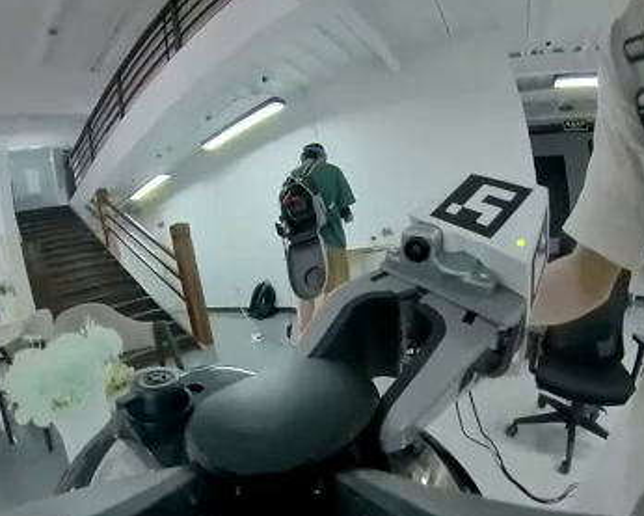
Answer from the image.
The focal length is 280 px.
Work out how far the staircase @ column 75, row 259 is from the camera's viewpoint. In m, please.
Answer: 3.02 m
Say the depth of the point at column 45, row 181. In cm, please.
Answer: 429 cm
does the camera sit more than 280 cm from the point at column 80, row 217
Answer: yes
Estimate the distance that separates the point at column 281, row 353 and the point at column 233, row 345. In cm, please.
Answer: 64 cm
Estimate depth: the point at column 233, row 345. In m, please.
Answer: 2.63 m
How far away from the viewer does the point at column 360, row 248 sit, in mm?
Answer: 2666 mm
